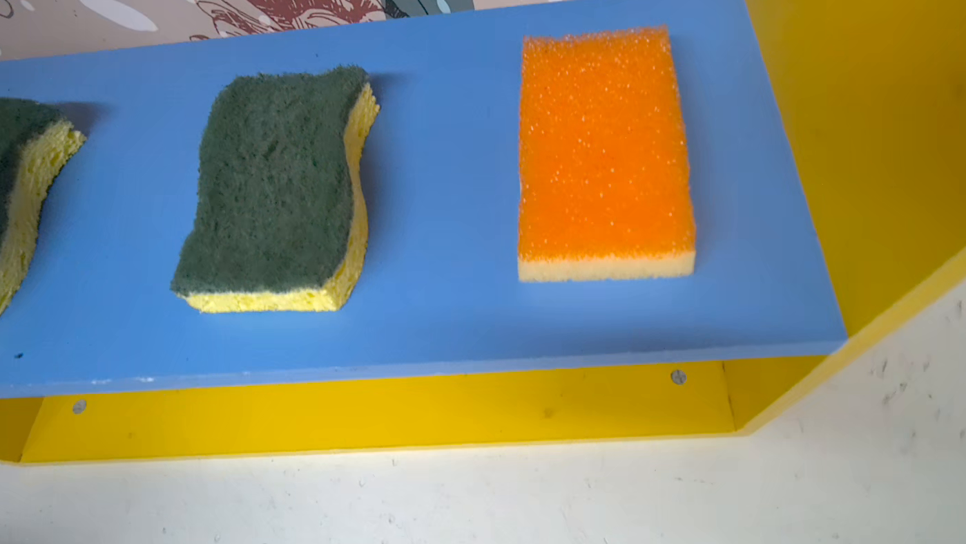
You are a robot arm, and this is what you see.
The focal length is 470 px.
The span of the orange-topped sponge at pixel (x=605, y=173) from edge to edge is 6.8 cm.
The z-distance from the camera to the wavy sponge at pixel (x=279, y=238) is 18.5 cm.
In this image, the depth of the orange-topped sponge at pixel (x=605, y=173) is roughly 18.6 cm.
The depth of the blue board is 20.2 cm.
